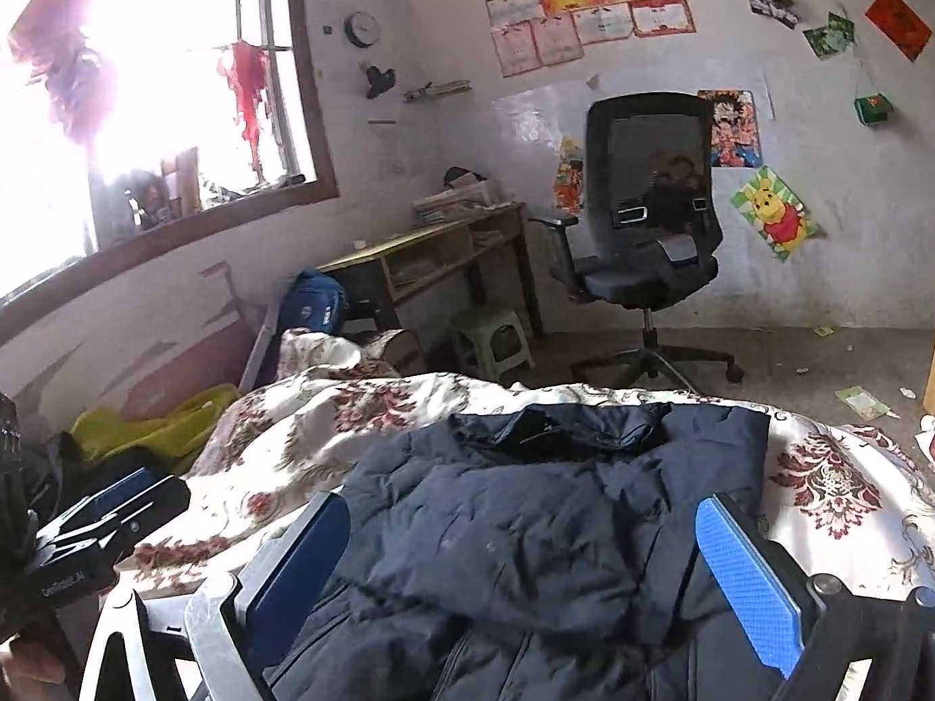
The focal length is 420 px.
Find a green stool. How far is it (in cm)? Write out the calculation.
Pixel: (490, 341)
Opposite edges: (478, 307), (500, 375)
Size in pixels = sqrt((500 - 478)^2 + (375 - 307)^2) = 71 px
Physical size: about 32.1 cm
Distance = focal length * physical size / size in pixels = 420 * 32.1 / 71 = 189.9 cm
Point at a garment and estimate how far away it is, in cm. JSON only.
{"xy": [520, 612], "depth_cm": 30.1}
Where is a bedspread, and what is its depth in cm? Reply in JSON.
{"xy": [851, 505], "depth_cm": 30.4}
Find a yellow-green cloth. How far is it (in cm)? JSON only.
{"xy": [178, 436], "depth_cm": 68.8}
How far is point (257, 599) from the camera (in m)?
0.063
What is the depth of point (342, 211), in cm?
133.7
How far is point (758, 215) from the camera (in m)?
1.535
